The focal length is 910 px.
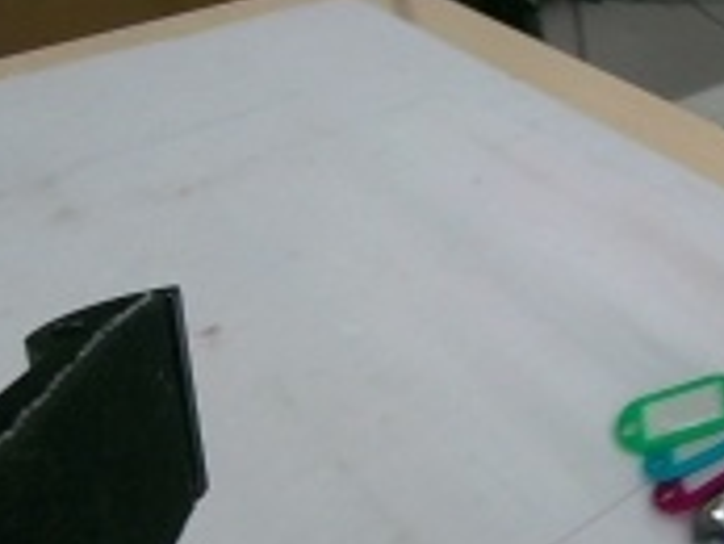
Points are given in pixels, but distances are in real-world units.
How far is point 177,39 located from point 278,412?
376 mm

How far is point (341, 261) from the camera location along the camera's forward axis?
1.357 ft

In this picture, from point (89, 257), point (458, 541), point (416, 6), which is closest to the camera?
point (458, 541)

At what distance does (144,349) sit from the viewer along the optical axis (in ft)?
0.276

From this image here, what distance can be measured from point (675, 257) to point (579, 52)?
193.8 centimetres

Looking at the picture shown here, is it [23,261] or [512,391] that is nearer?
[512,391]

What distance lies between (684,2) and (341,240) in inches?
91.98

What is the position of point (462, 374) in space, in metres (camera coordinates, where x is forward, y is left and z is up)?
(0.345, -0.039, -0.039)

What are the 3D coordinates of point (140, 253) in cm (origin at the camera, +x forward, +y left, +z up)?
(43.5, 9.7, 0.8)

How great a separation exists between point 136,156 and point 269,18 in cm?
20.3

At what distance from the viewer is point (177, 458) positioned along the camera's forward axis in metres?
0.090

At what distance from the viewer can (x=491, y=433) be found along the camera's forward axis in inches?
12.58

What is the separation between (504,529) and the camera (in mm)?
284

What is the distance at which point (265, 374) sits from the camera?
1.176 ft

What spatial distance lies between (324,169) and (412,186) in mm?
50

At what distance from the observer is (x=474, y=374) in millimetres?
345

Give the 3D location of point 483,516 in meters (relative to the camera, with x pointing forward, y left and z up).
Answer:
(0.290, -0.039, -0.079)

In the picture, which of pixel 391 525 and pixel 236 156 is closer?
pixel 391 525

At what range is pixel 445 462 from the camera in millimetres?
310

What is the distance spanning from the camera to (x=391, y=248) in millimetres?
418

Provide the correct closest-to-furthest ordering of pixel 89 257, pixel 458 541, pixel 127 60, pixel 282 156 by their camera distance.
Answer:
pixel 458 541 → pixel 89 257 → pixel 282 156 → pixel 127 60

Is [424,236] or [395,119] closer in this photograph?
[424,236]

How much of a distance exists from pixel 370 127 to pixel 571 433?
0.253 meters
